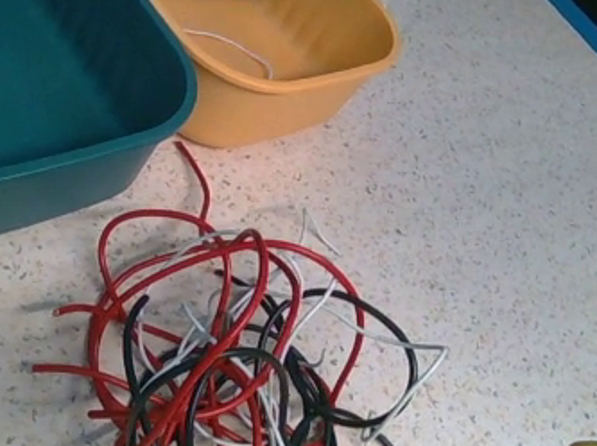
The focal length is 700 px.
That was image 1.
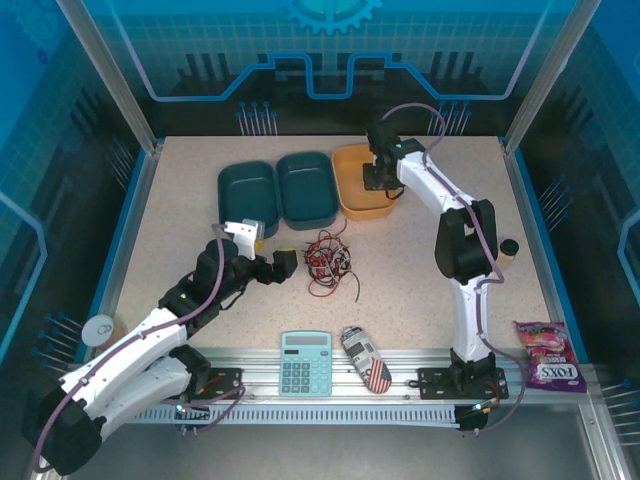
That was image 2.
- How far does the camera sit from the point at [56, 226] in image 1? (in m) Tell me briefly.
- Depth: 0.318m.
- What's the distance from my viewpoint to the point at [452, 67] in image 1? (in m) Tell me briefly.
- 0.580m or so.
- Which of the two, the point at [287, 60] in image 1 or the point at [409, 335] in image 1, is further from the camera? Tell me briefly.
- The point at [287, 60] in image 1, it's more distant.
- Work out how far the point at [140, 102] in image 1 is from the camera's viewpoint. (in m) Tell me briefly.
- Roughly 0.349m.
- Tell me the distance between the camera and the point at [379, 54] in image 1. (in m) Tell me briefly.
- Approximately 0.429m.
